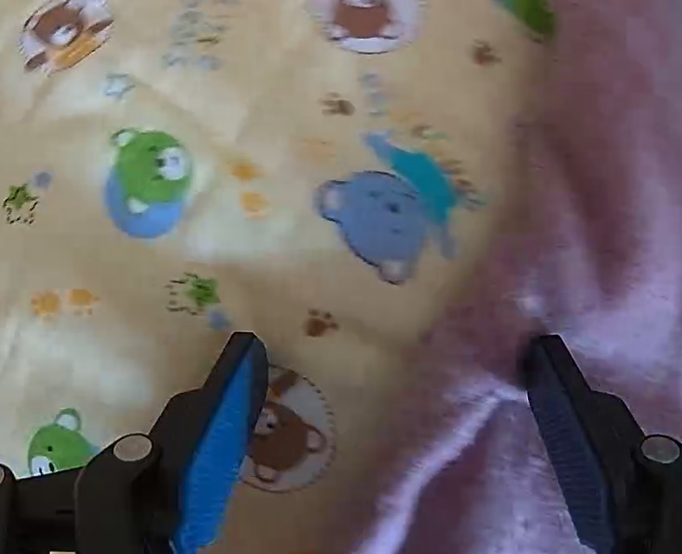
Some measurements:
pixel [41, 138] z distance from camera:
5 inches
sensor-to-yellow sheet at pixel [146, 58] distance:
5 inches
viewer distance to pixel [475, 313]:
5 inches
